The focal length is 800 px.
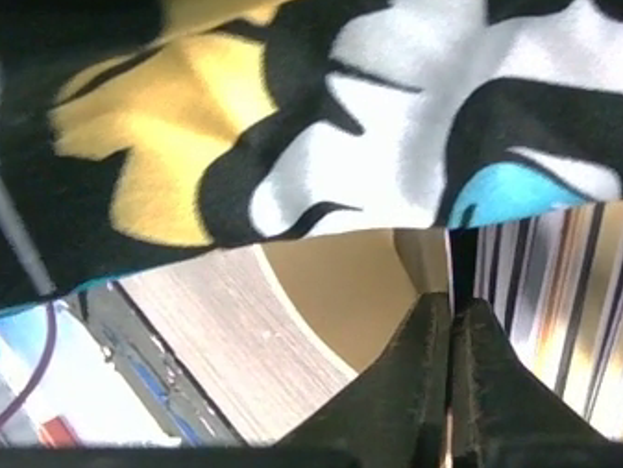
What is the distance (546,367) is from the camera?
154 millimetres

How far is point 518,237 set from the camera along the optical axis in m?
0.143

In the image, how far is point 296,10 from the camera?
7.4cm

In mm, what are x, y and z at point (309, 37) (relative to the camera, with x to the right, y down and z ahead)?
(0, -18, 76)

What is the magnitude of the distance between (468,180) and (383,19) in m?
0.026

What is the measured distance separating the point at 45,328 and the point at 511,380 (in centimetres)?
69.9

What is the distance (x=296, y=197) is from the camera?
97mm

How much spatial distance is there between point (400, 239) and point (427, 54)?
0.440 ft

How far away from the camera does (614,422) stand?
143 millimetres

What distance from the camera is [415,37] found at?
0.257 feet

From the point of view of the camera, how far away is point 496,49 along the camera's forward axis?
0.085 metres

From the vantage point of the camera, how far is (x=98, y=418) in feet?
2.505

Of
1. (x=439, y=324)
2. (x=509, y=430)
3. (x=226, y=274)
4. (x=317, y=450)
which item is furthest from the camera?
(x=226, y=274)

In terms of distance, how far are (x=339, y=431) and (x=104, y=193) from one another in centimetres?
3.5

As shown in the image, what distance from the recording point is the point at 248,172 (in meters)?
0.091

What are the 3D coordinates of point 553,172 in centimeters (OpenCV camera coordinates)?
(2.8, -0.7, 8.9)

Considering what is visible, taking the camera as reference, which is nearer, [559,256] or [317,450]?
[317,450]

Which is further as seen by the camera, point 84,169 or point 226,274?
point 226,274

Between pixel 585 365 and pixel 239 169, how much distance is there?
0.282 feet

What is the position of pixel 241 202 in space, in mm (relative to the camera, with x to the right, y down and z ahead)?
(-8, -4, 96)

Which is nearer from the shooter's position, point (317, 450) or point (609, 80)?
point (317, 450)

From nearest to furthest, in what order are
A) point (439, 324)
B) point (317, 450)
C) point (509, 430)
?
point (317, 450) < point (509, 430) < point (439, 324)
